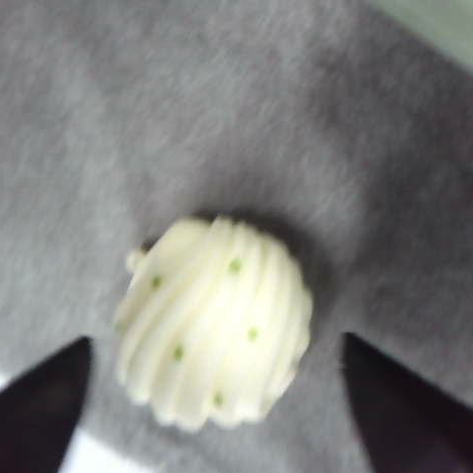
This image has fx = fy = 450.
Query: How broad is the ridged bun?
Result: 0.051 meters
Query: How far does the ridged bun lie from the point of view of this shot?
Result: 0.109 meters
